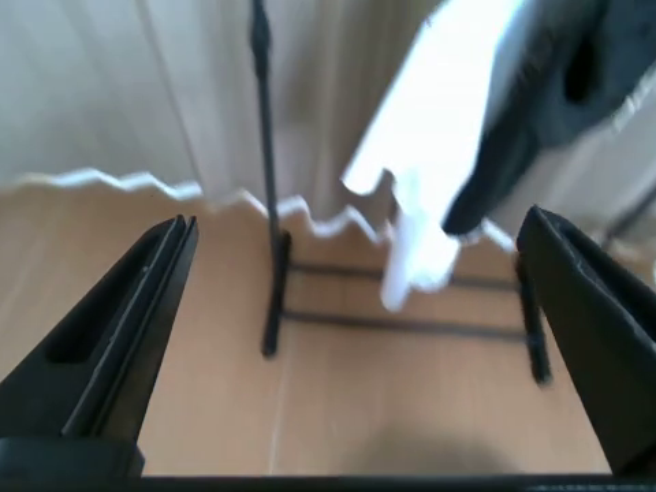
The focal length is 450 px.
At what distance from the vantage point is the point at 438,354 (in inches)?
48.50

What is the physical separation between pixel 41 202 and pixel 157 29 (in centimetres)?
81.9

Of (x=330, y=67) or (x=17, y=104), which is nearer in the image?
(x=330, y=67)

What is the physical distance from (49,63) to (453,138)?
999 millimetres

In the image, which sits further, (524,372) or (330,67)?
(524,372)

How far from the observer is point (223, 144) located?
1.205 metres

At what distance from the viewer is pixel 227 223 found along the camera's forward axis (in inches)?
57.08

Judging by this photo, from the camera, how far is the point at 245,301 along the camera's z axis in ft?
4.229

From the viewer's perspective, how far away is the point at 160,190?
4.908 ft

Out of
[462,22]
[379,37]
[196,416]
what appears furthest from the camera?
[196,416]

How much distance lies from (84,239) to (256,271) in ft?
1.766

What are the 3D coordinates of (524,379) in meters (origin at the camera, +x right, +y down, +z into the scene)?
(0.526, 0.358, 1.208)

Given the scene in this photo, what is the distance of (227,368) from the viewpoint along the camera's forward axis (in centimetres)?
116.8

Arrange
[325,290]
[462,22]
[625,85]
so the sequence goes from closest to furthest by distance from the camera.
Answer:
1. [462,22]
2. [625,85]
3. [325,290]

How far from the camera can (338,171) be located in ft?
4.062

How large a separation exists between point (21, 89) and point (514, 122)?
1.191 meters

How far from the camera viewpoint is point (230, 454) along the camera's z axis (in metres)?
1.043

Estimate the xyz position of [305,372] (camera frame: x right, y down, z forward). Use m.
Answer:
(-0.060, 0.330, 1.176)

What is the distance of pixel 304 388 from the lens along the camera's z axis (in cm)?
115.0

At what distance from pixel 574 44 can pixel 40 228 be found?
1.470 metres

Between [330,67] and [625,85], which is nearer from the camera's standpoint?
[625,85]

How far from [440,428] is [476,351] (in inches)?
9.61

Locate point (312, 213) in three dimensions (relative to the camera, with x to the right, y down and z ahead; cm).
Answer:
(-5.1, -10.2, 141.3)
